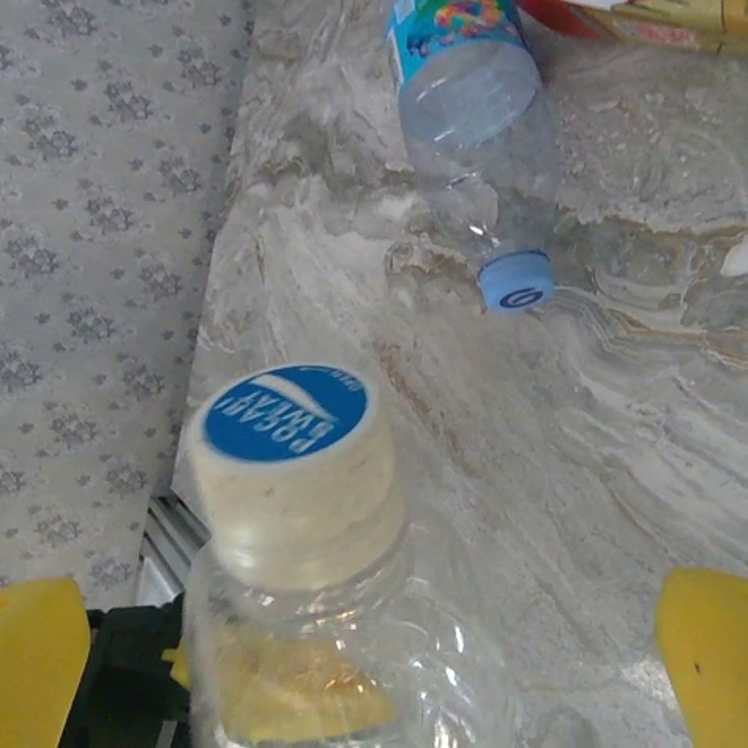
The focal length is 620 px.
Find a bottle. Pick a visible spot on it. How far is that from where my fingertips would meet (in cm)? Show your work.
Where the fingertips would meet: pixel (372, 603), depth ≈ 9.3 cm
Bottle: pixel (474, 109), depth ≈ 28.2 cm
Ahead = object depth - fingertip depth = 28.2 - 9.3 = 18.9 cm
Right of the fingertips ≈ 4.9 cm
Down from the fingertips ≈ -15.5 cm
Distance = sqrt(ahead^2 + right^2 + down^2) = sqrt(18.9^2 + 4.9^2 + (-15.5)^2) = 24.9 cm
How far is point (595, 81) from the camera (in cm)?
29.3
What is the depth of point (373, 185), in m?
0.43
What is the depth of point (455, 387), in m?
0.35
